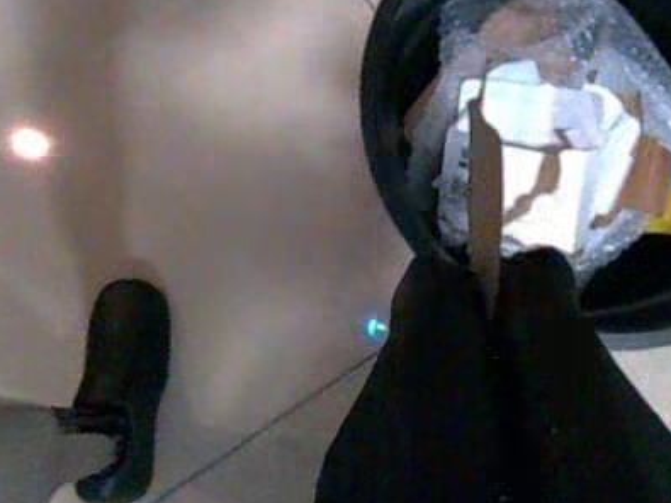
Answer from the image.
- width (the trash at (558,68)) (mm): 173
